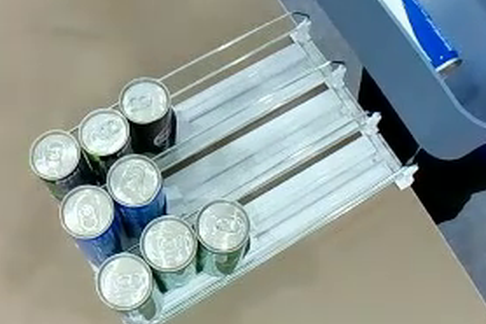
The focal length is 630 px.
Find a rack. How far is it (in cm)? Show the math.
Location: (277, 137)
Edges: (163, 77), (273, 254)
Size in the image = √((273 − 163)² + (254 − 77)²) = 208 px
Real size ≈ 25.9 cm
Distance from the camera = focal length × real size ÷ size in the image = 630 × 25.9 ÷ 208 = 78.4 cm
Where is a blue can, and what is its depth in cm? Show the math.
Location: (91, 219)
Edges: (72, 236), (114, 208)
Size in the image = √((114 − 72)² + (236 − 208)²) = 50 px
Real size ≈ 4.8 cm
Distance from the camera = focal length × real size ÷ size in the image = 630 × 4.8 ÷ 50 = 60.5 cm
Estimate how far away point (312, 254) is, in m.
0.718
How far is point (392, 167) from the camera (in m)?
0.753
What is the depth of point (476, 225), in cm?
169.5
